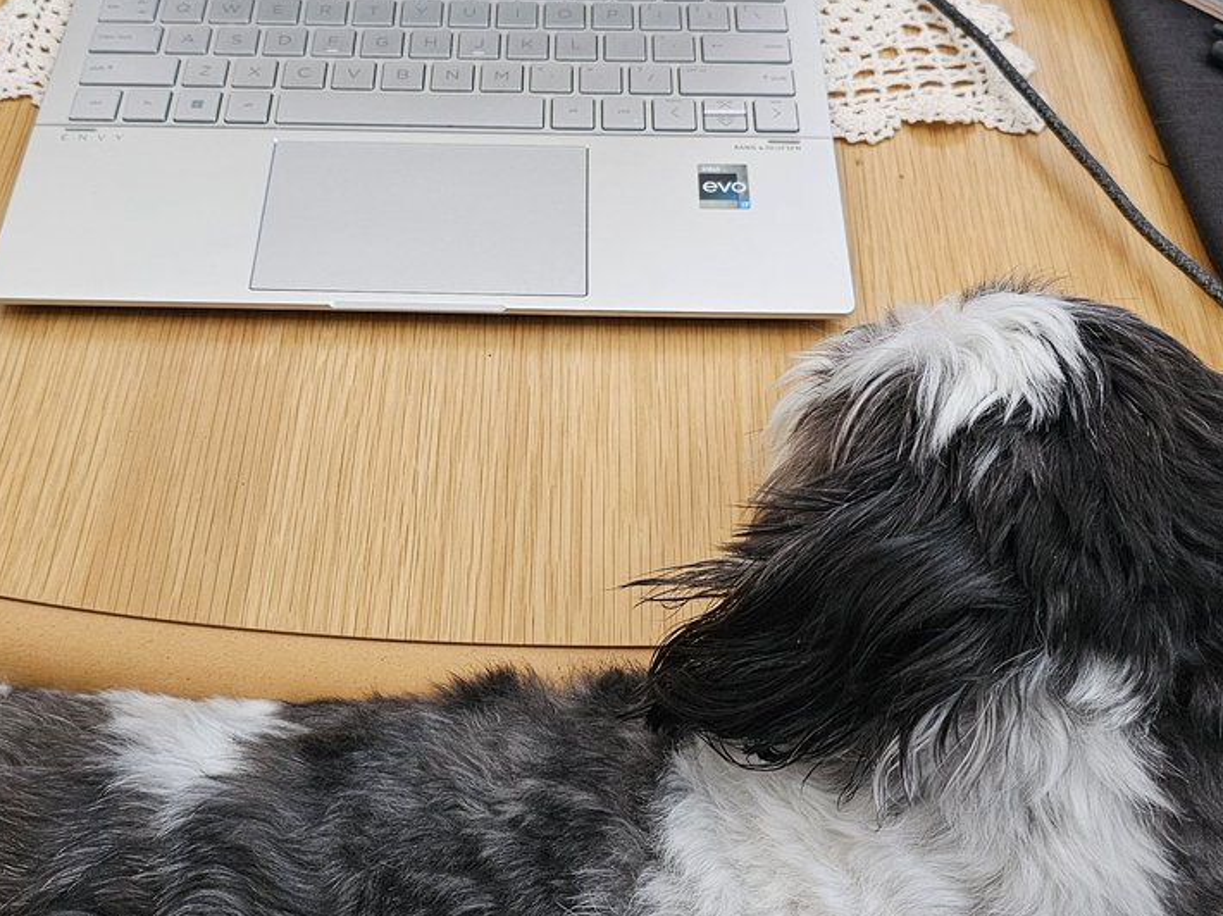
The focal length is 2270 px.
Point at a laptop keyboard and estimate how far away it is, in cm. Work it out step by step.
Position in the image: (441, 42)
Opposite edges: (95, 42), (789, 42)
Span in pixels = 789 − 95 = 694 px
Real span ≈ 24.5 cm
Distance from the camera = focal length × real span ÷ span in pixels = 2270 × 24.5 ÷ 694 = 80.1 cm
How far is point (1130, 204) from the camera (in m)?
0.757
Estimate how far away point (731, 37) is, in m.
0.802
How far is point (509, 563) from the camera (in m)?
0.685
